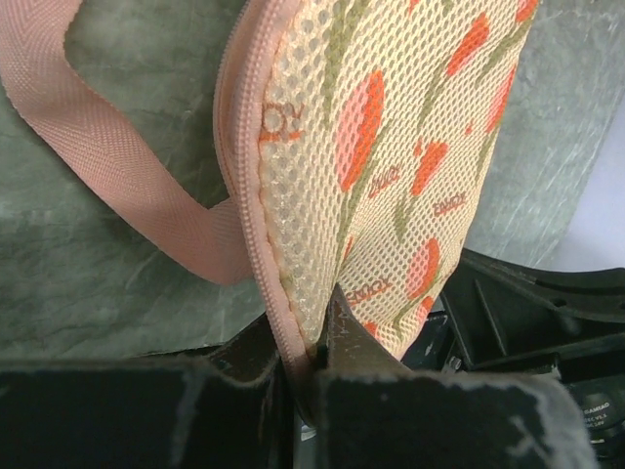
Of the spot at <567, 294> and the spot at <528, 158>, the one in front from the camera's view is the spot at <567, 294>.
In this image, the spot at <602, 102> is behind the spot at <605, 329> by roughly 0.283m.
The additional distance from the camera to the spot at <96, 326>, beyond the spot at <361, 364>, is 0.074m.
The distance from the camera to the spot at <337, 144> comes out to 0.094m.
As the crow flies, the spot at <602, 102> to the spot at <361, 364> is 0.582m.
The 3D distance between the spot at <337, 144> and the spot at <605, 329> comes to 0.209m.
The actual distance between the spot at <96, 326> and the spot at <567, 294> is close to 0.238m.
